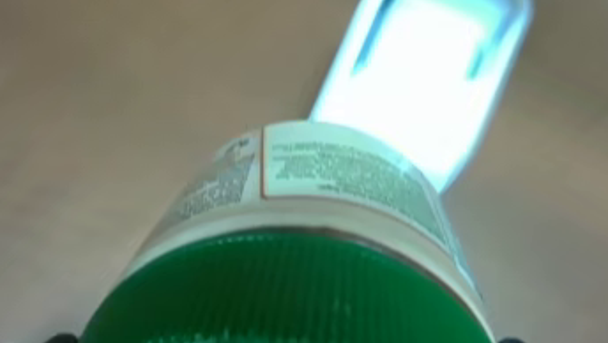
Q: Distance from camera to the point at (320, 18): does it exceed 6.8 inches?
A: Yes
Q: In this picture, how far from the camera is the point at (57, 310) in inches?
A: 13.0
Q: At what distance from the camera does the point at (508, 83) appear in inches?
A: 16.5
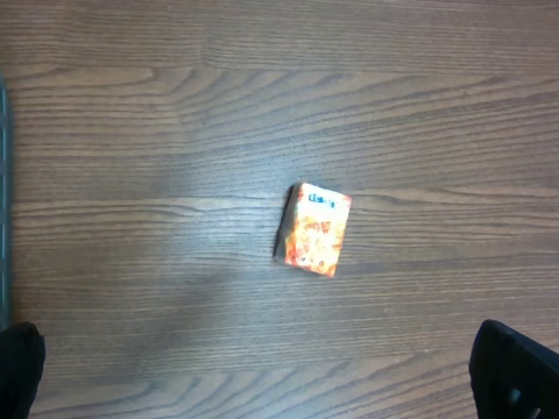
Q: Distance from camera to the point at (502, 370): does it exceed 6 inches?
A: No
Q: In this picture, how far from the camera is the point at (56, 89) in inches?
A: 12.6
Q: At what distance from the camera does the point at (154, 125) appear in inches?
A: 13.3
